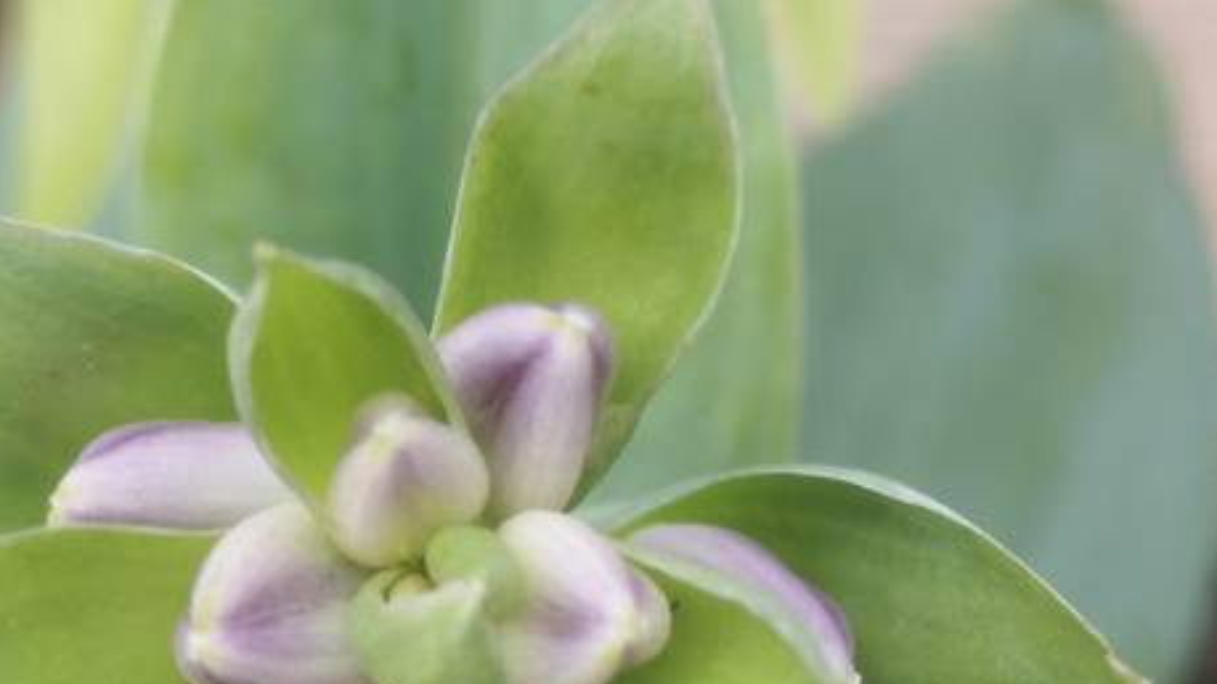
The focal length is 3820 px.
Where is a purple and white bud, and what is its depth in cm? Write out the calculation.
Position in the image: (168, 478)
Edge pixels: (57, 489), (277, 473)
Span in the image = √((277 - 57)² + (489 - 473)²) = 221 px
Actual span ≈ 1.5 cm
Distance = focal length · actual span / span in the image = 3820 · 1.5 / 221 = 25.9 cm
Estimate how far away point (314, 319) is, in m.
0.254
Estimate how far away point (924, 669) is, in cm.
25.6
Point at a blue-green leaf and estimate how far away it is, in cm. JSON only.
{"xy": [1006, 420], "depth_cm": 41.8}
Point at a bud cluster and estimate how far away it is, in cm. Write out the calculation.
Position in the image: (420, 589)
Edge pixels: (181, 621), (762, 550)
Span in the image = √((762 - 181)² + (621 - 550)²) = 585 px
Actual span ≈ 3.9 cm
Distance = focal length · actual span / span in the image = 3820 · 3.9 / 585 = 25.5 cm
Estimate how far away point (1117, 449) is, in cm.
41.1
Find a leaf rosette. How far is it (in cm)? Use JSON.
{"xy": [385, 632], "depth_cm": 24.8}
